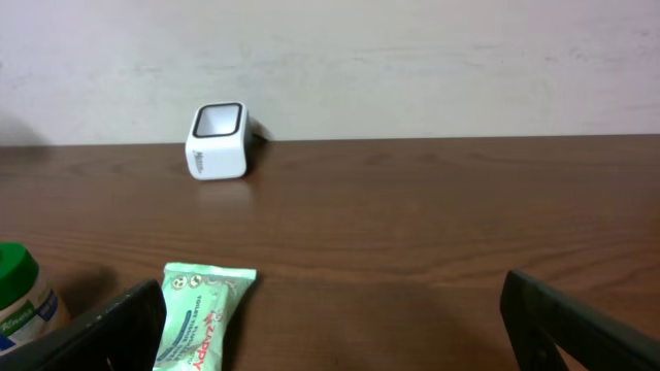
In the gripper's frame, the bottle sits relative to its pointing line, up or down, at 12.5 cm down.
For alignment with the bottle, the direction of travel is left.
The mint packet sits 22.0 cm from the gripper's fingertips.
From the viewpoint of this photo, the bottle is 25.8 cm away.
